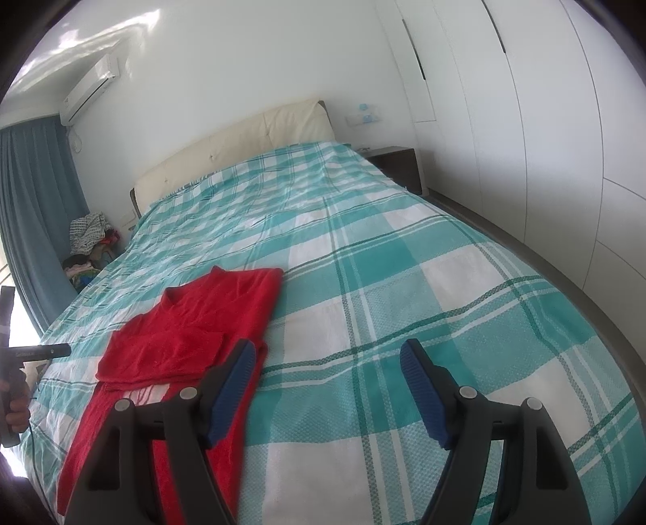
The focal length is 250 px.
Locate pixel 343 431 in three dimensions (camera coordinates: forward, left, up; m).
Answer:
(0.168, -0.015, -0.119)

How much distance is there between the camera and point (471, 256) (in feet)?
0.828

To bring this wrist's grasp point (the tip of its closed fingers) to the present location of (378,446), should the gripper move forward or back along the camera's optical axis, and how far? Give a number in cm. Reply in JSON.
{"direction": "forward", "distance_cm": 2.0}

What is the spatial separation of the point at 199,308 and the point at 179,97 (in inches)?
78.76

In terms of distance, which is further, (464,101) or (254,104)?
(254,104)

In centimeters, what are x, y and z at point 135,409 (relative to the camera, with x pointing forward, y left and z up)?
(6.0, 6.8, -4.7)

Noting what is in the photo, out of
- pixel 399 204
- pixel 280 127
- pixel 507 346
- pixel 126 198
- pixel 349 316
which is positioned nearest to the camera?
pixel 507 346

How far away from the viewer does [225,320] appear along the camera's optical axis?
0.328 m

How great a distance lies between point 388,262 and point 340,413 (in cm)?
19.4

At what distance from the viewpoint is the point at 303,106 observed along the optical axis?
137.4 centimetres

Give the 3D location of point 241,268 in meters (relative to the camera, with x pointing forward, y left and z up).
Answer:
(0.459, 0.161, 0.019)

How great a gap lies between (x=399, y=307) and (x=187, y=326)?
30.5 cm

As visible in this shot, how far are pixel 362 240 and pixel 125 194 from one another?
2.393m

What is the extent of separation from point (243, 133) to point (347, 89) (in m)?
0.824

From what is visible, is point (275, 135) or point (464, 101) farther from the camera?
point (275, 135)

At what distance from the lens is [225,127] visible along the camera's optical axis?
1.503 metres

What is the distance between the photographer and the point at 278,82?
1370mm

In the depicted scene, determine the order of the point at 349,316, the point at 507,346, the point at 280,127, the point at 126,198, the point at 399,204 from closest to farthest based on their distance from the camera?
the point at 507,346
the point at 349,316
the point at 399,204
the point at 280,127
the point at 126,198

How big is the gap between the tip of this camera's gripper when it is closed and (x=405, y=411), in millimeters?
98

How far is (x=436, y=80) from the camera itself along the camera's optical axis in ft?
3.296

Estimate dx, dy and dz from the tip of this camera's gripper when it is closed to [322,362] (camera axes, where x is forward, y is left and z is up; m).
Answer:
(0.111, 0.004, -0.047)

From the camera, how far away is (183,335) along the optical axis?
1.049 feet

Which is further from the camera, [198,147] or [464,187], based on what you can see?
[198,147]

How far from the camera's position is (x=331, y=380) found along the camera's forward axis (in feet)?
0.715

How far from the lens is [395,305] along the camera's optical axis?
25.6 cm

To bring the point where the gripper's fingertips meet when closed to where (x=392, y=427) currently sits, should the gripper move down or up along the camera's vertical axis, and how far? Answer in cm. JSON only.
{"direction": "down", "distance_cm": 7.6}
